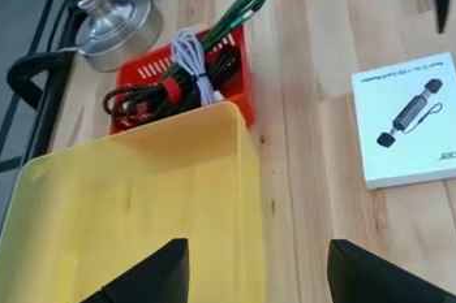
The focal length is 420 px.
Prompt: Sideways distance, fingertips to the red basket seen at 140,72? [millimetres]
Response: 108 millimetres to the left

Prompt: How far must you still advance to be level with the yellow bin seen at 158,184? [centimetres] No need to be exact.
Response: approx. 33 centimetres

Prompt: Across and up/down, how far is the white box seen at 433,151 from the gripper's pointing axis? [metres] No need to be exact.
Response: 0.15 metres to the right, 0.03 metres down

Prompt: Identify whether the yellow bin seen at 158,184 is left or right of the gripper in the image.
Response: left

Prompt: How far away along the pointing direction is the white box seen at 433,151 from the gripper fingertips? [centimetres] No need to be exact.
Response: approx. 22 centimetres

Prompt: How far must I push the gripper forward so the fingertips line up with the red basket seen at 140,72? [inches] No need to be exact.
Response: approx. 16 inches

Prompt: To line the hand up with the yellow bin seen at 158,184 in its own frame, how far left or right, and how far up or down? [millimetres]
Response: 80 millimetres to the left, 95 millimetres down

